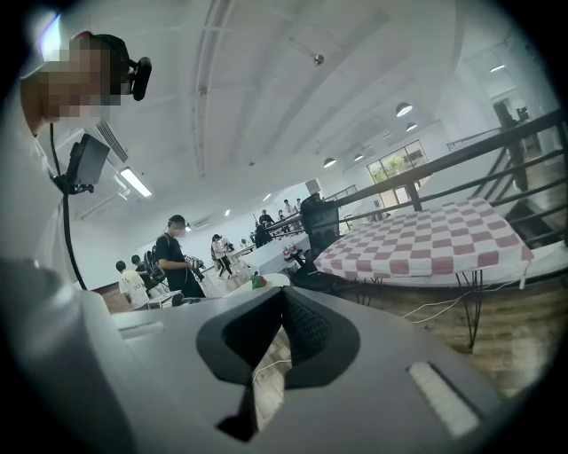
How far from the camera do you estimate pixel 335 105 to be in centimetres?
328.4

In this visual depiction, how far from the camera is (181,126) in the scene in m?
2.00

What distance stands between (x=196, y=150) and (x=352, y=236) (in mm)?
3849

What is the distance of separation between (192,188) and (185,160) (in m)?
1.26

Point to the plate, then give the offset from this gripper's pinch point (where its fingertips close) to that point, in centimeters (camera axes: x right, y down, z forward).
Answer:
[272, 280], offset (-2.7, 10.2, 24.3)

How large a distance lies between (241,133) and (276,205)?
3268 mm

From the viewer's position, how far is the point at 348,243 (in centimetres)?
98.2

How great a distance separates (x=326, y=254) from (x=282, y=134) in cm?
450.4

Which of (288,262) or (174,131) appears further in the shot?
(174,131)

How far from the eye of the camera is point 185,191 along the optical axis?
398.3cm

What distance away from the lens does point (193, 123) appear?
2084 mm

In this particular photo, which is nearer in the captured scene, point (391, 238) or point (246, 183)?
point (391, 238)

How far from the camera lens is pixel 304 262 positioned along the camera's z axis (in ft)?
5.44

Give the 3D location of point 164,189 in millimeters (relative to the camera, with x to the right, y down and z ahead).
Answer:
(-3966, -1153, 3508)

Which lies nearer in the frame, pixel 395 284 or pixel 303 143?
pixel 395 284

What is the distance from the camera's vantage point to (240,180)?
4784 mm

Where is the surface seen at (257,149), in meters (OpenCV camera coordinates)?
(-0.939, -2.641, 4.345)

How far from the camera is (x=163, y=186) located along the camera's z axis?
3371 mm
